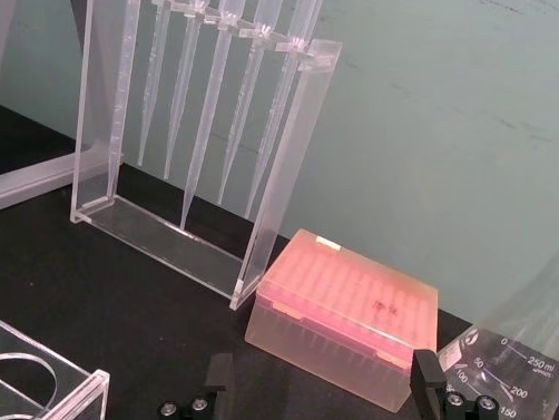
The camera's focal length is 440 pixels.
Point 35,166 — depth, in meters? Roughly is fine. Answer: 0.38 meters
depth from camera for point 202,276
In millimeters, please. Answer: 344 millimeters
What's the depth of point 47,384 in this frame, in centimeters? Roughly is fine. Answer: 23 centimeters
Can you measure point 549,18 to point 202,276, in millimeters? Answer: 513 millimeters
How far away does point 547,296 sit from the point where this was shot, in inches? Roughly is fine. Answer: 10 inches
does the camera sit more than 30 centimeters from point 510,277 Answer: Yes
